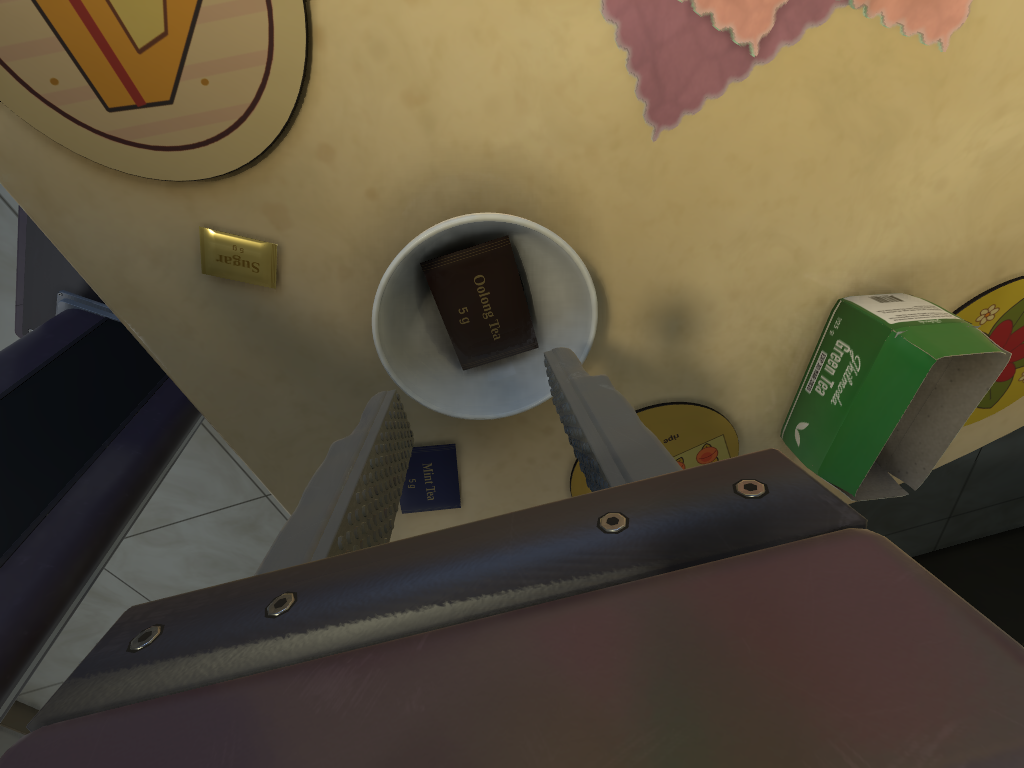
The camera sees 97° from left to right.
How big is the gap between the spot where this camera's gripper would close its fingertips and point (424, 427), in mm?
183

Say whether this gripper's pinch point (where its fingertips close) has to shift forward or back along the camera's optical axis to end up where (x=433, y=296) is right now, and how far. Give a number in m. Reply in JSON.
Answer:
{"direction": "forward", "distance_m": 0.084}

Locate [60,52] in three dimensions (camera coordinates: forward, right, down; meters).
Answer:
(0.206, -0.203, -0.149)

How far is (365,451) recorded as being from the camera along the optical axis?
0.135m

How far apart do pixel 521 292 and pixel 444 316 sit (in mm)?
49

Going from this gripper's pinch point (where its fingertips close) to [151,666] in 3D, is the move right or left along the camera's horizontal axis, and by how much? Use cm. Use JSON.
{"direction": "left", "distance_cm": 3.5}

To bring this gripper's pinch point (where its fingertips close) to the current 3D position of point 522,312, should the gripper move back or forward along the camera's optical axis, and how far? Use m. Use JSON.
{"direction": "forward", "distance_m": 0.096}

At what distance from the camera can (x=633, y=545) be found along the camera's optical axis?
6.2 cm

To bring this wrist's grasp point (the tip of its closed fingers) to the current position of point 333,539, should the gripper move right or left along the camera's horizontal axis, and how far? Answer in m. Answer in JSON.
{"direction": "left", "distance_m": 0.025}

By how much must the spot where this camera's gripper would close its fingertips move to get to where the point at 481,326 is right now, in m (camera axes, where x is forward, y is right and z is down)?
(0.097, -0.005, -0.041)

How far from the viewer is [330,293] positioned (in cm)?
28.8

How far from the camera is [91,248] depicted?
0.839 ft

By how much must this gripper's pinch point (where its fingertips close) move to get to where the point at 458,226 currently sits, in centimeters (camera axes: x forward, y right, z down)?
(5.6, -1.4, -8.8)

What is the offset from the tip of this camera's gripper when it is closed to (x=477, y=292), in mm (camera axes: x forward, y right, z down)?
(84, -6, -59)

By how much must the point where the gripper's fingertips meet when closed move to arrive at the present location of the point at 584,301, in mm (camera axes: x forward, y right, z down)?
(76, 55, -52)

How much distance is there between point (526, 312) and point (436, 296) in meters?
0.056

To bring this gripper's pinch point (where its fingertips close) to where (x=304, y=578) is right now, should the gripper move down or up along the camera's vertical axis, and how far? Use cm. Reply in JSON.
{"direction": "down", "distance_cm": 2.5}

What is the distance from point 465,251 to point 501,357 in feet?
0.241

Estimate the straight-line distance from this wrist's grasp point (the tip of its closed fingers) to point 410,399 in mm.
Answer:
168

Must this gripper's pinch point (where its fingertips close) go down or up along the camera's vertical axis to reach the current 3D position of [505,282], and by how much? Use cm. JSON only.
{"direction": "up", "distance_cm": 6.5}
